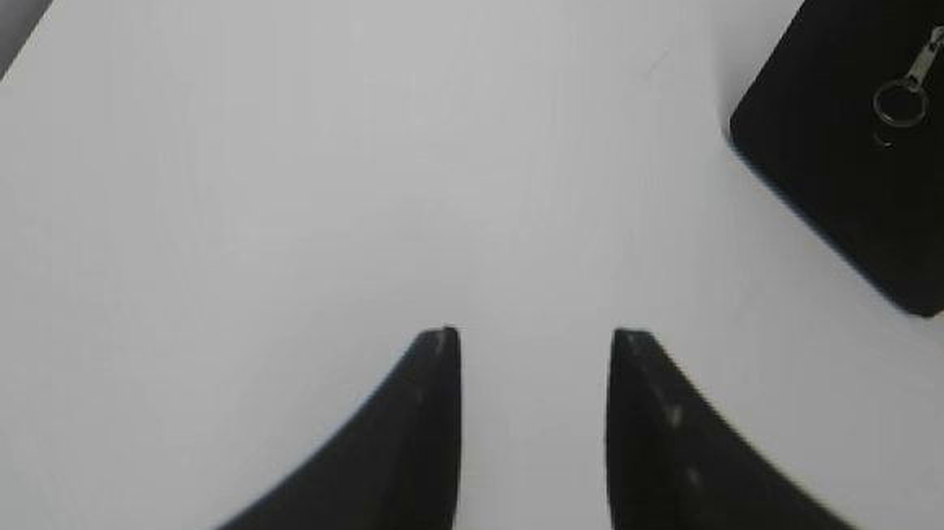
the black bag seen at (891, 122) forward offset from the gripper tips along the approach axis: 28 centimeters
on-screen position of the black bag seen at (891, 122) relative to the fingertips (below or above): above
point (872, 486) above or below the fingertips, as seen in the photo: below
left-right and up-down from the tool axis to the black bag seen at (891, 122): 18 centimeters right, 4 centimeters down
